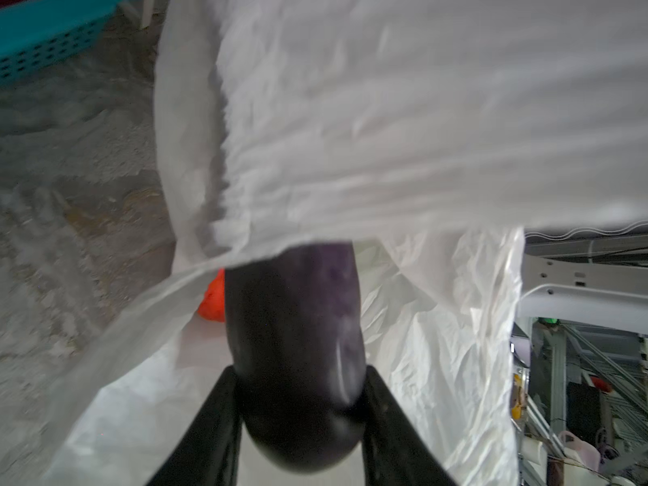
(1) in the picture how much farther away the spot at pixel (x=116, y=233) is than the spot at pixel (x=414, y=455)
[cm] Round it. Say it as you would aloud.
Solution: sixteen centimetres
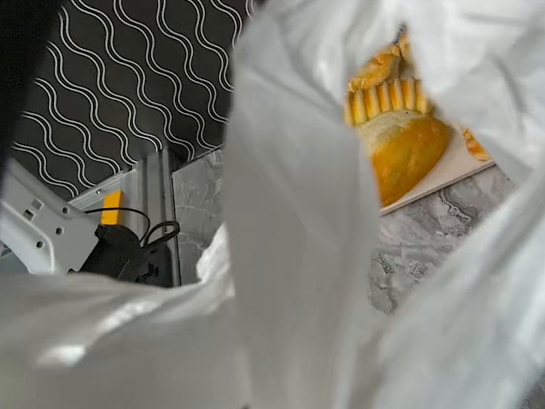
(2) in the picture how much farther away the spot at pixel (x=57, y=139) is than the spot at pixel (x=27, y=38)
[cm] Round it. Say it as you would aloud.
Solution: sixty-one centimetres
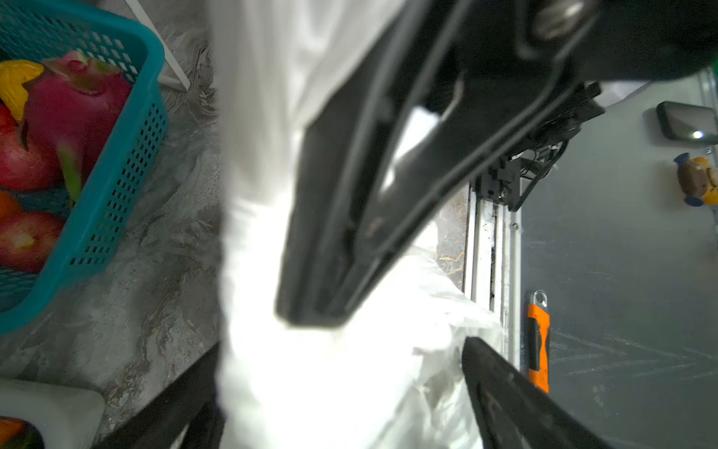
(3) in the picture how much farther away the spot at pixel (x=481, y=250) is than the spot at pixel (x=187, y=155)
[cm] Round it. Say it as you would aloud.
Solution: five centimetres
